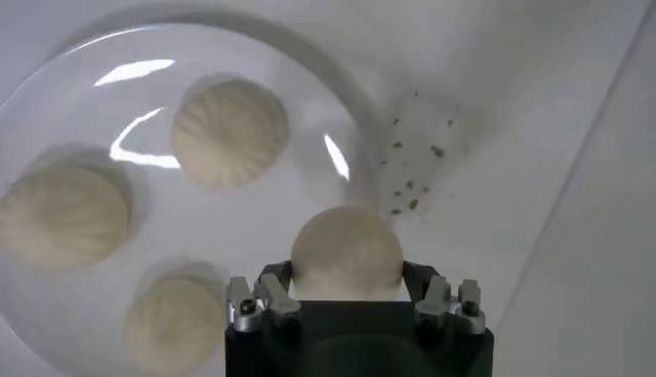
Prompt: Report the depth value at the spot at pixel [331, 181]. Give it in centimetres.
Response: Depth: 30.5 centimetres.

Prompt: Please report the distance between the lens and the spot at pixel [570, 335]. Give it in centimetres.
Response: 39.2 centimetres from the camera.

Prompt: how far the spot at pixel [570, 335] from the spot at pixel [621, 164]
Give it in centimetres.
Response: roughly 20.2 centimetres

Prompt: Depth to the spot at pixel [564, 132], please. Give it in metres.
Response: The depth is 0.348 metres.

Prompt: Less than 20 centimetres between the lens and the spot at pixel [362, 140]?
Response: No.

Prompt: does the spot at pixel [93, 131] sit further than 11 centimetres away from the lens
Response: Yes.

